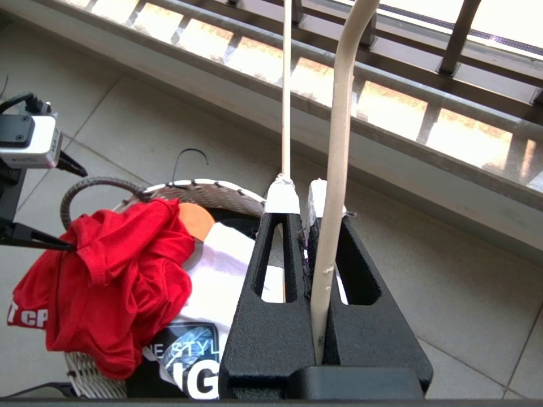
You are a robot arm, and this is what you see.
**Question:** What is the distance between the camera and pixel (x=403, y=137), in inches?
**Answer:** 21.9 in

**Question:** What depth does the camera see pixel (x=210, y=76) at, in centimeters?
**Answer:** 74.6 cm

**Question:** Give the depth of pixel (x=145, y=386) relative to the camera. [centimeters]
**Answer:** 47.4 cm

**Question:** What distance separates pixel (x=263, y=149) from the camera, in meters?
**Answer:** 0.916 m

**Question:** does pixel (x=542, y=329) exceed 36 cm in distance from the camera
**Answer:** yes

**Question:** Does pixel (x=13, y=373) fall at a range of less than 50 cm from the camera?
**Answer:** no

